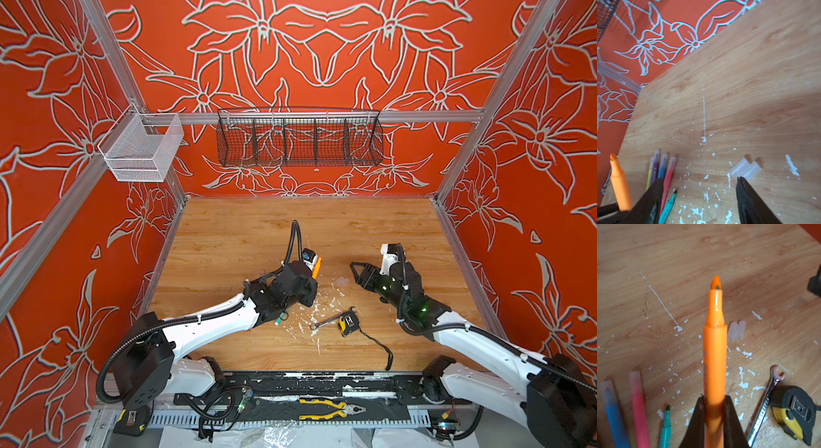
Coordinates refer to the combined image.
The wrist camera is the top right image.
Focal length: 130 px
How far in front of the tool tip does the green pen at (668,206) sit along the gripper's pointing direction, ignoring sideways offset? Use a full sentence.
The approach-axis offset between the TCP and the green pen at (668,206) is 106 mm.
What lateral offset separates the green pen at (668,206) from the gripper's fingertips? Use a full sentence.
The left/right gap between the gripper fingers and the green pen at (668,206) measures 68 mm left.
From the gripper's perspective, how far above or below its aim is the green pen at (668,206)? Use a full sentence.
Looking through the wrist camera, the vertical separation between the gripper's forward line and the green pen at (668,206) is 221 mm down.
